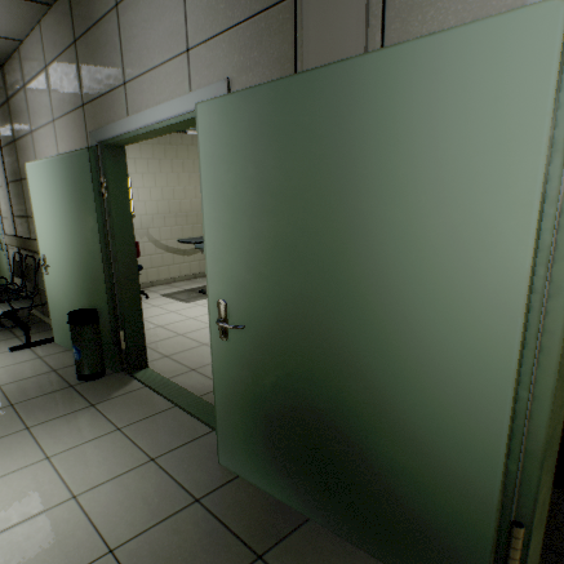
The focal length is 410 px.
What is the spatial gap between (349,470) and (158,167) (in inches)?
273

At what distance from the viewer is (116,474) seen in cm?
235

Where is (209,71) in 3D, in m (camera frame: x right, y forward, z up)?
(-0.41, 2.29, 1.14)

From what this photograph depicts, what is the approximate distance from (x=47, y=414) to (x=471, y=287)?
10.2 feet

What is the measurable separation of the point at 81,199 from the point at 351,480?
124 inches

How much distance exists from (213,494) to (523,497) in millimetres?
1471

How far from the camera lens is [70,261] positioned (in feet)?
12.8

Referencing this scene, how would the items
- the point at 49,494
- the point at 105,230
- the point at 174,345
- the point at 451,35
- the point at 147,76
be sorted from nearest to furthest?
the point at 451,35
the point at 49,494
the point at 147,76
the point at 105,230
the point at 174,345

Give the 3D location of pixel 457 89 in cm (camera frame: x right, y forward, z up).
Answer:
(51, 134, 57)

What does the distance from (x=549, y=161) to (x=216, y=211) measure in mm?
1333

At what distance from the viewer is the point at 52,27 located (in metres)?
3.67

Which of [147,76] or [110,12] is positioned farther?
[110,12]

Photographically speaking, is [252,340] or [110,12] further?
[110,12]

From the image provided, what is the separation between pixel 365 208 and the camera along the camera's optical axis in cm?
158

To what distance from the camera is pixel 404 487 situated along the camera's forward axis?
65.8 inches

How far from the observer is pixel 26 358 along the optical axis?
4171mm

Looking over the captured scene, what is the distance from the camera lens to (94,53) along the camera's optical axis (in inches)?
125

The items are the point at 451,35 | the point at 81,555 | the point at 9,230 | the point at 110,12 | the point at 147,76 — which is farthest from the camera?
the point at 9,230

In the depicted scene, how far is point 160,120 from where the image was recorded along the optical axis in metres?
2.63

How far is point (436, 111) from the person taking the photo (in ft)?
4.55

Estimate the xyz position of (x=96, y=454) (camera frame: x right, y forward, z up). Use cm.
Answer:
(-123, 253, -114)

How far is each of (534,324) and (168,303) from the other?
223 inches
